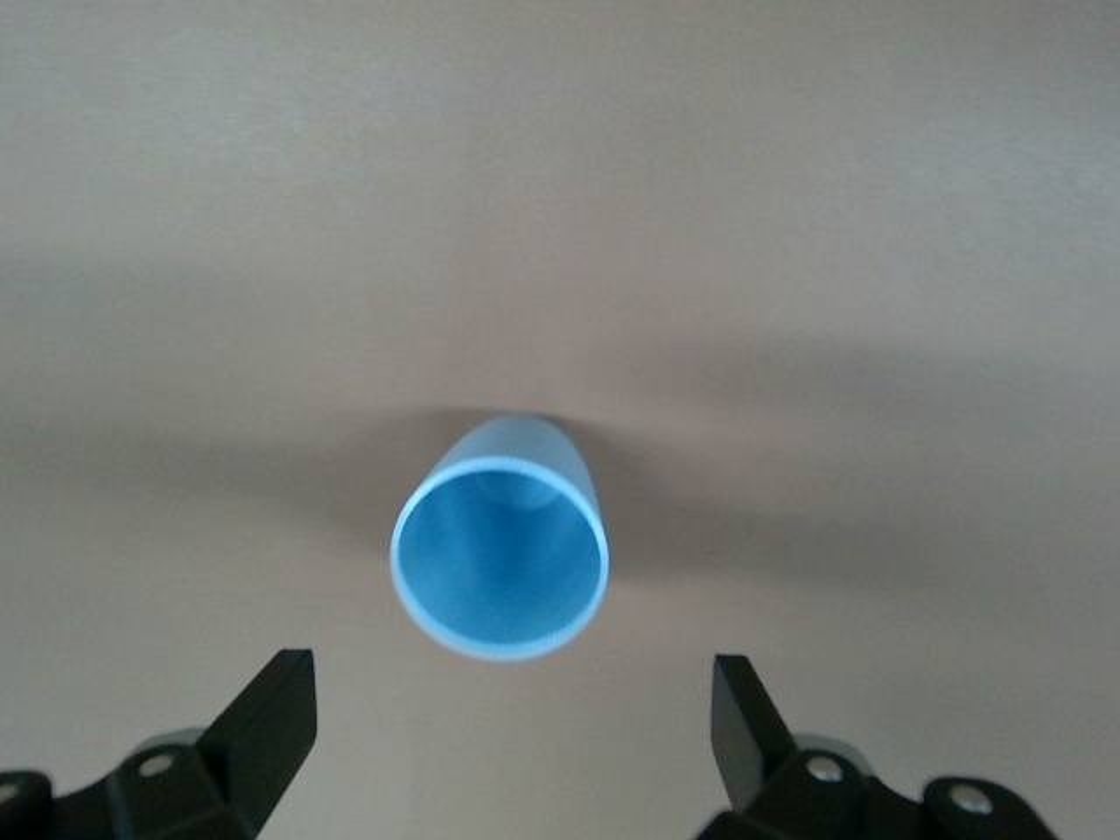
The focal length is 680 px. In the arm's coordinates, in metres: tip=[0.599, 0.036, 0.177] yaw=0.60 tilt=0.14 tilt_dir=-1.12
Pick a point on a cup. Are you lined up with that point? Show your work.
Cup: pixel (531, 581)
Where the gripper would land: (546, 452)
Offset right in the picture ≈ -0.006 m
Offset up in the picture ≈ -0.043 m
Picture right, in the arm's axes = (cos(yaw), sin(yaw)) = (cos(0.60), sin(0.60)) = (0.825, 0.565)
Picture up, in the arm's axes = (-sin(yaw), cos(yaw)) = (-0.565, 0.825)
Move = offset right × picture right + offset up × picture up = -0.006 × (0.825, 0.565) + (-0.043) × (-0.565, 0.825) = (0.019, -0.039) m
Target = tip + move = (0.599, 0.036) + (0.019, -0.039) = (0.618, -0.003) m
Length of the move = √(0.019² + (-0.039)²) = 0.043 m
Lined up (within 0.02 m)? 0.043 ≥ 0.02, so no
